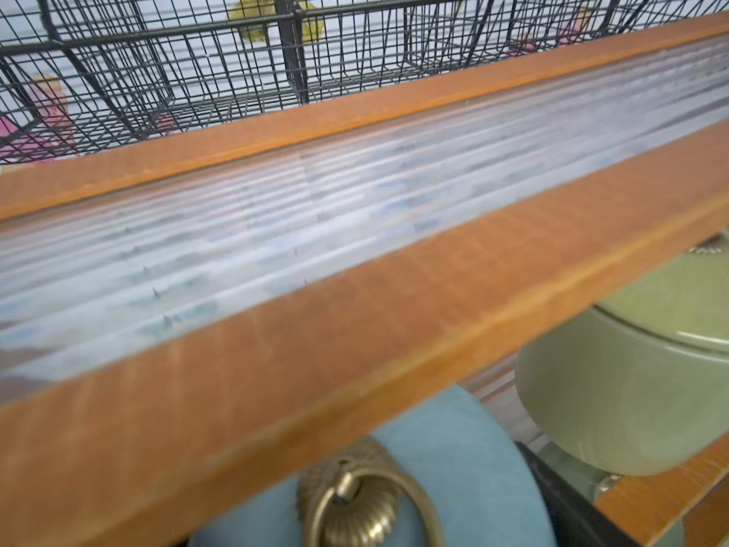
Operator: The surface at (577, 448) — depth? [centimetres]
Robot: About 14.2 centimetres.
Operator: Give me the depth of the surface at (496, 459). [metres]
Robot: 0.068 metres.
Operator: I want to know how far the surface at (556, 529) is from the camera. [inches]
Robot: The surface at (556, 529) sits about 2.7 inches away.
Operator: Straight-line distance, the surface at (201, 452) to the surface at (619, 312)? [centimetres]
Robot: Around 12.8 centimetres.
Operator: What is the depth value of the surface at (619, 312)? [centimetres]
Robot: Close to 10.7 centimetres.
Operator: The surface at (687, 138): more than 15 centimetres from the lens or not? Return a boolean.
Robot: false
